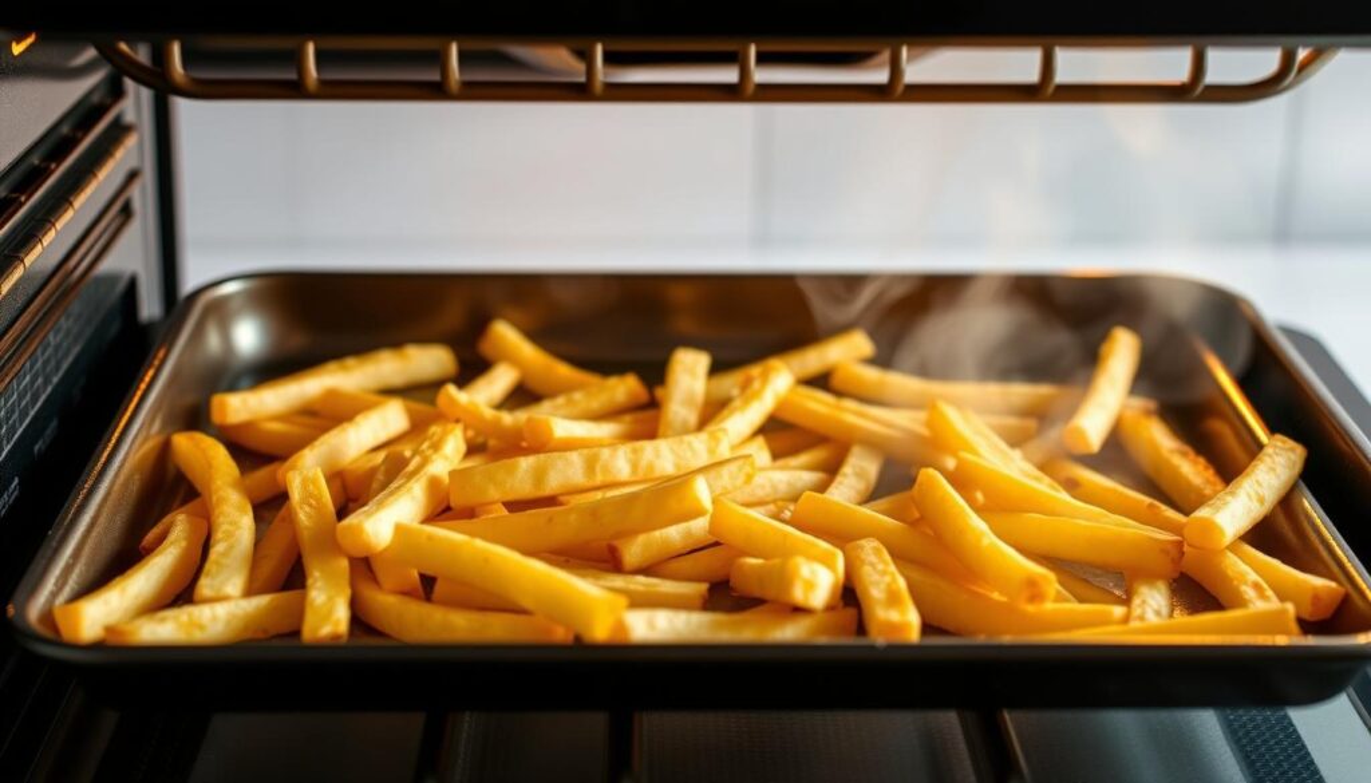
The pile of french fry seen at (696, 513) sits 75.7 cm from the camera.
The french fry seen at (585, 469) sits 80.3 cm from the camera.
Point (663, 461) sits 81.2 cm from the camera.
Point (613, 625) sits 70.8 cm from the camera.
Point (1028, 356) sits 99.4 cm from the camera.
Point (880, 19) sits 65.8 cm from the camera.
